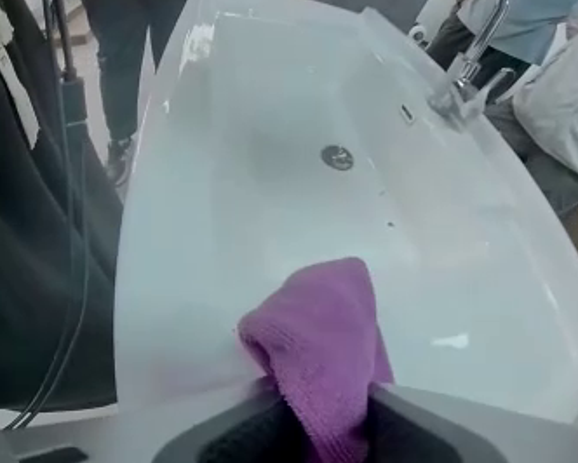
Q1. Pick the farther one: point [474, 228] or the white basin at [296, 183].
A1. the white basin at [296, 183]

